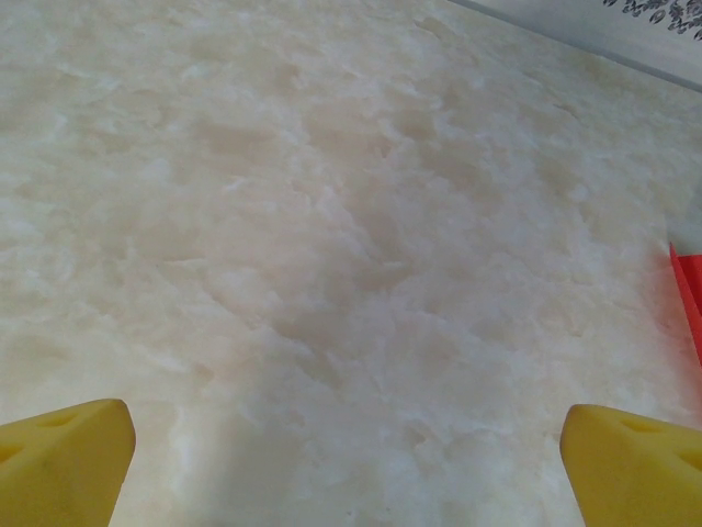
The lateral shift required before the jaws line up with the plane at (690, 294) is 26.4 centimetres right.
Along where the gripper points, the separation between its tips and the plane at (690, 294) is 21.9 centimetres.
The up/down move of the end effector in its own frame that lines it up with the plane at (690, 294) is 9.1 centimetres down.
